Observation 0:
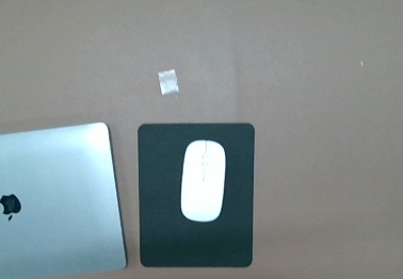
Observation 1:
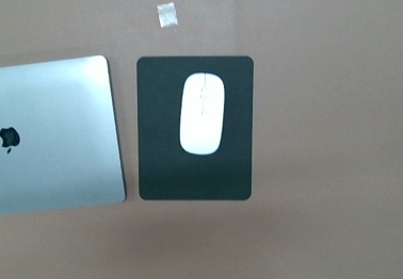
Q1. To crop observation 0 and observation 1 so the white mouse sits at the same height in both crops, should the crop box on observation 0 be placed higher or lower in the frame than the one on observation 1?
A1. Lower.

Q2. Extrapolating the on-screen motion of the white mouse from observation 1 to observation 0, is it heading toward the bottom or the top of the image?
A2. The bottom.

